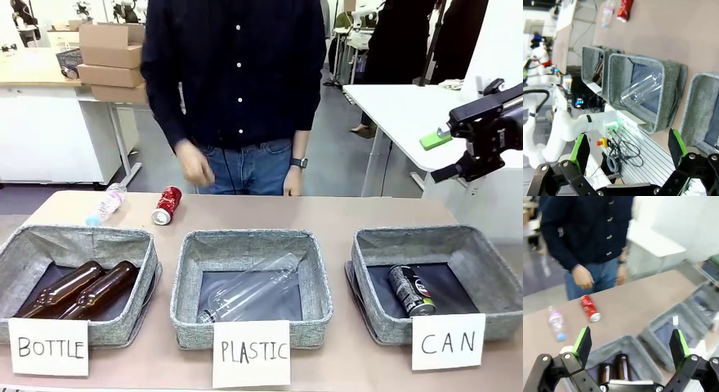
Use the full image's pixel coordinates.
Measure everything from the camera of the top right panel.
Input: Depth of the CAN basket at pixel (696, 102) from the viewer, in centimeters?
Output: 33.9 cm
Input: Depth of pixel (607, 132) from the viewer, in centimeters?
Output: 99.5 cm
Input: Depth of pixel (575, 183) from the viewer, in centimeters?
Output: 7.9 cm
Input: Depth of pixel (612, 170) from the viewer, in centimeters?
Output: 98.4 cm
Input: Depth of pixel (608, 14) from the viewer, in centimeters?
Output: 74.1 cm
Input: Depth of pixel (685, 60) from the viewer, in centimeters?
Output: 41.9 cm
